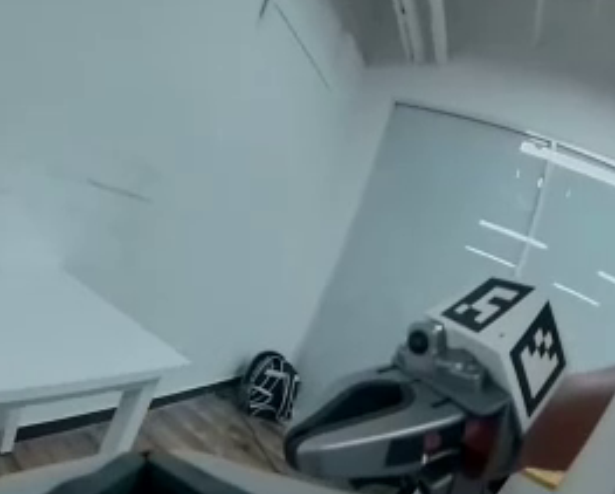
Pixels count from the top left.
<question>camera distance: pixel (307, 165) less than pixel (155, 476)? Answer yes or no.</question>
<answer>No.</answer>
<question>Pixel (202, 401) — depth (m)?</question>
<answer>2.19</answer>
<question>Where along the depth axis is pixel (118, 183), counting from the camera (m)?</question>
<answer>1.04</answer>
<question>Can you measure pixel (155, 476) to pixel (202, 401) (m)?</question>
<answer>2.40</answer>
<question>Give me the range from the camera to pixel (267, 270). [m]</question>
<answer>2.25</answer>
